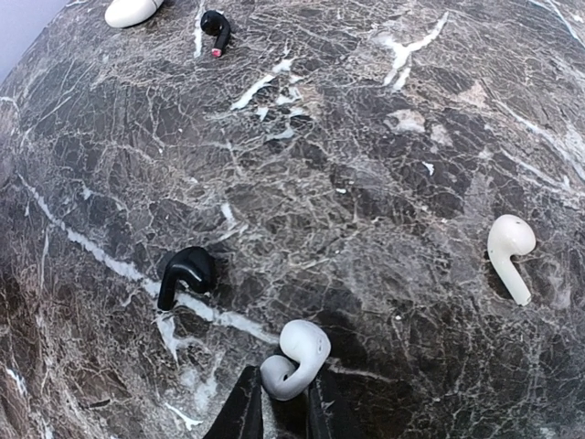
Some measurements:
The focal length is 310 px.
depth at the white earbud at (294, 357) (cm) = 9.3
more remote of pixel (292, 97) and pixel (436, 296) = pixel (292, 97)
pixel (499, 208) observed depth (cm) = 9.7
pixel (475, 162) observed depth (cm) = 10.5
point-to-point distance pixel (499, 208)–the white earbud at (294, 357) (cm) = 9.0
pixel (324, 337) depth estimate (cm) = 9.4
